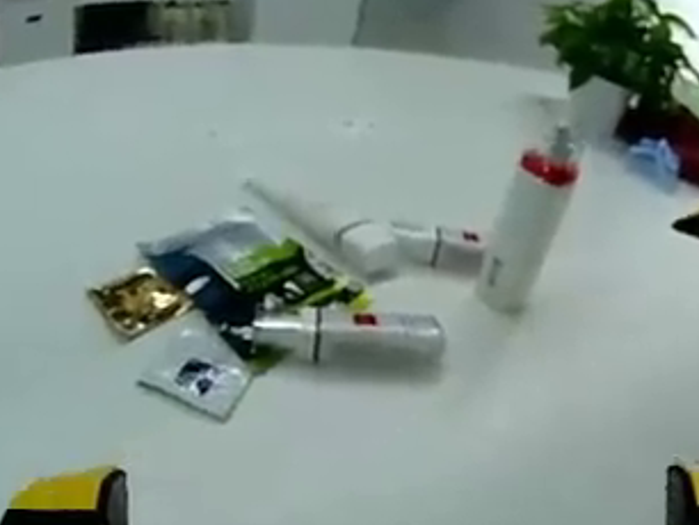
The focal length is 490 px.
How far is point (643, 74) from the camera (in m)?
0.821
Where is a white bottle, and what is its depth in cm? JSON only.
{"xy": [542, 190], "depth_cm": 32.7}
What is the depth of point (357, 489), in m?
0.238
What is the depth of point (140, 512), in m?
0.196
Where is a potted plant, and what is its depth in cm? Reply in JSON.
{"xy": [622, 53], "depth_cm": 81.7}
